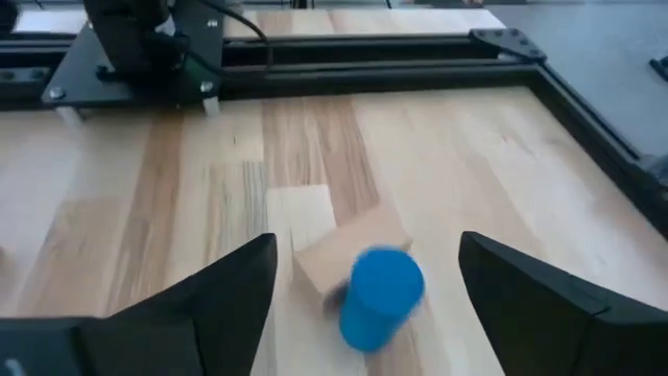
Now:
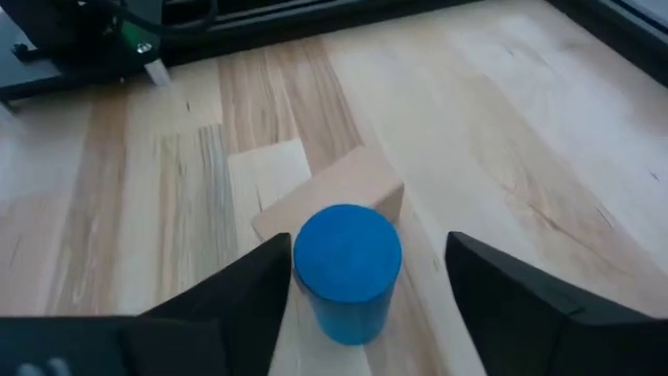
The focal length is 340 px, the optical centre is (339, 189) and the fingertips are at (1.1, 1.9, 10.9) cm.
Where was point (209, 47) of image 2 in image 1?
[255, 90]
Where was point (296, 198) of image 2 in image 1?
[325, 246]
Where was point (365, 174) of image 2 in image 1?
[384, 233]
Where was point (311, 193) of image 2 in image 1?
[337, 243]
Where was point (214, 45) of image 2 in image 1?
[260, 89]
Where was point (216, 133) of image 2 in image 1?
[257, 168]
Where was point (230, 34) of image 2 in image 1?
[276, 84]
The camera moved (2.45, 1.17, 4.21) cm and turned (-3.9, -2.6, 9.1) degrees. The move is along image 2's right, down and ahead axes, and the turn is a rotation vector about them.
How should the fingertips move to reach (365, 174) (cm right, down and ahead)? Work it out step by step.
Match in image 1: (384, 233)
Lens distortion: small
Corrected for the turn = (384, 233) rotated by (3.9, 2.6, -9.1) degrees = (404, 201)
Shift in x = 404 - 365 = 39 px
Pixels from centre = 404 - 339 = 65 px
Depth = (focal length × move right - pixels from centre × move ahead) / shift = (340 × 2.45 - 65 × 4.21) / 39 = (833 - 273.65) / 39 = 559.35 / 39 = 14.3 cm
Right of the camera = (x - centre x) × depth / focal length = (365 - 339) × 14.3 / 340 = 1.1 cm
Down from the camera = (y - centre y) × depth / focal length = (174 - 189) × 14.3 / 340 = -0.6 cm
From the fingertips = (right, down, depth) - fingertips = (1.1, -0.6, 14.3) - (1.1, 1.9, 10.9) = (0.0, -2.5, 3.4) cm
Between the fingers? no
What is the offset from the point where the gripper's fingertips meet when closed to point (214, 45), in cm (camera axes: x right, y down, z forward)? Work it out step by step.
Match in image 1: (260, 89)
Lens distortion: small
Corrected for the turn = (260, 89) rotated by (3.9, 2.6, -9.1) degrees = (258, 77)
Shift in x = 258 - 214 = 44 px
Pixels from centre = 258 - 339 = -81 px
Depth = (focal length × move right - pixels from centre × move ahead) / shift = (340 × 2.45 - (-81) × 4.21) / 44 = (833 - (-341.01)) / 44 = 1174.01 / 44 = 26.7 cm
Right of the camera ≈ -9.9 cm
Down from the camera ≈ -11.4 cm
From the fingertips = (right, down, depth) - fingertips = (-9.9, -11.4, 26.7) - (1.1, 1.9, 10.9) = (-11.0, -13.3, 15.8) cm
Between the fingers? no
